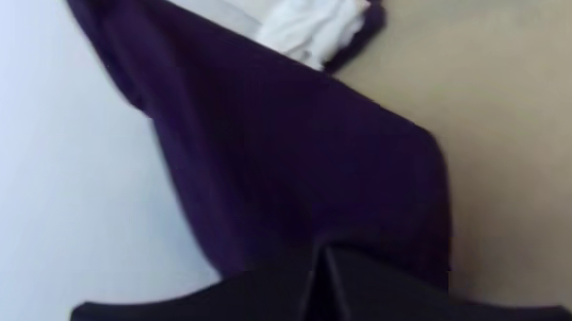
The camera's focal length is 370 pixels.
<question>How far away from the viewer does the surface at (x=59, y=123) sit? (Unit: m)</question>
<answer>0.616 meters</answer>
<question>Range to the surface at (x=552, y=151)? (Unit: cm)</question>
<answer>21.7 centimeters</answer>
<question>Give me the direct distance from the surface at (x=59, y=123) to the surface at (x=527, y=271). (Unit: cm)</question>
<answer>74.8 centimeters</answer>
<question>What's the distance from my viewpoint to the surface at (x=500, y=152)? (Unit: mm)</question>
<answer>259 millimeters</answer>
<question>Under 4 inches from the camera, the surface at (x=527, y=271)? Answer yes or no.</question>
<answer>no</answer>
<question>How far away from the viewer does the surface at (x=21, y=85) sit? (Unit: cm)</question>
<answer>58.2 centimeters</answer>
